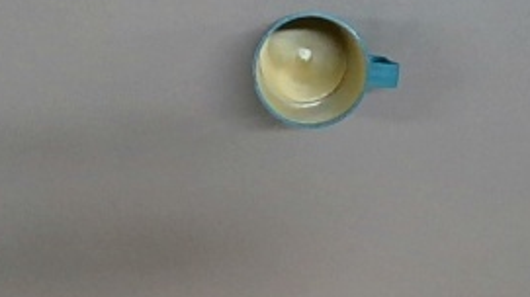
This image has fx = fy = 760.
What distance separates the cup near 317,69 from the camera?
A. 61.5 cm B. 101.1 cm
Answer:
A
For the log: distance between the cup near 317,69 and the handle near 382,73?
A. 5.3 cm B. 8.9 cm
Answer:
A
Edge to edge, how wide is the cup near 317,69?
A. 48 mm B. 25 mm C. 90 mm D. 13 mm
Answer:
C
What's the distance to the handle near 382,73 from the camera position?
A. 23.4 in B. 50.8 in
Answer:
A
